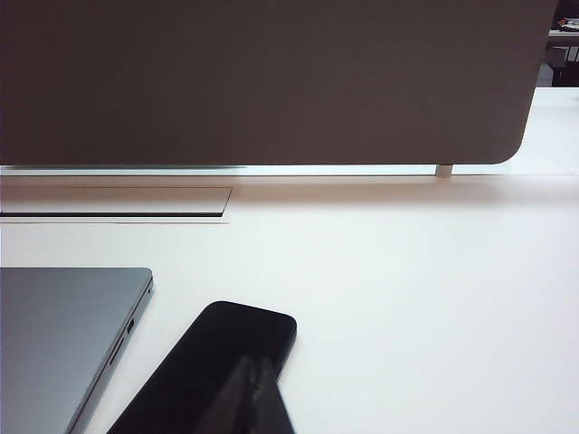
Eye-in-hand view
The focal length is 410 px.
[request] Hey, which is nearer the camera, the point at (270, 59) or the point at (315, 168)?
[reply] In the depth comparison of the point at (270, 59) and the point at (315, 168), the closer one is the point at (270, 59).
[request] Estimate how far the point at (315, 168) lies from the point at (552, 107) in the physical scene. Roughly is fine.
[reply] Taking depth into account, the point at (552, 107) and the point at (315, 168) are 755 millimeters apart.
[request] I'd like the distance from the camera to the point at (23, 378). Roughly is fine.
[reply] The depth of the point at (23, 378) is 271 millimeters.
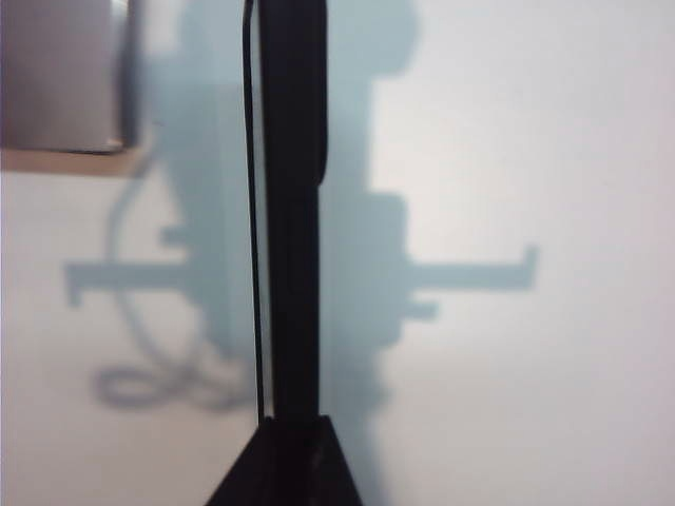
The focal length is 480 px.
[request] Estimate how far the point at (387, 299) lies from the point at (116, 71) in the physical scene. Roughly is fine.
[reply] Taking depth into account, the point at (116, 71) and the point at (387, 299) are 131 millimeters apart.
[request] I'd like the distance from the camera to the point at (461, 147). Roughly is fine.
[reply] The depth of the point at (461, 147) is 186 millimeters.
